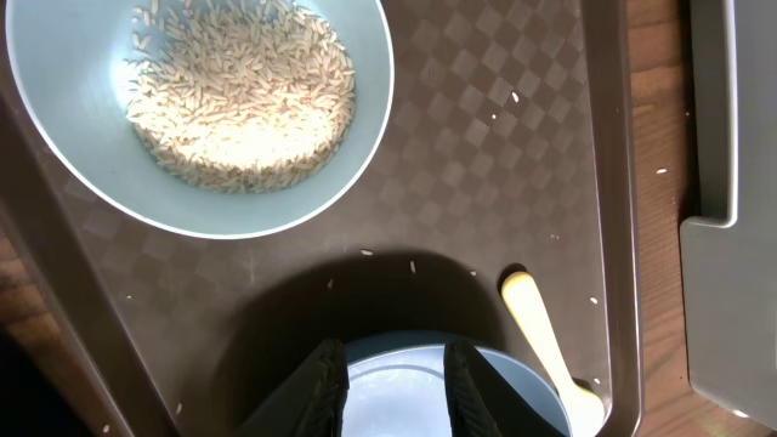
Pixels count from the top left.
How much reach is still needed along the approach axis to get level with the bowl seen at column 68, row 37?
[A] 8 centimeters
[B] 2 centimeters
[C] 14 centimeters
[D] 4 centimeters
A
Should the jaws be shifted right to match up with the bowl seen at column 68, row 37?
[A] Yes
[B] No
B
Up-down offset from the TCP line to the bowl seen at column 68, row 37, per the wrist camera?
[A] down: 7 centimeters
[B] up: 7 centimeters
B
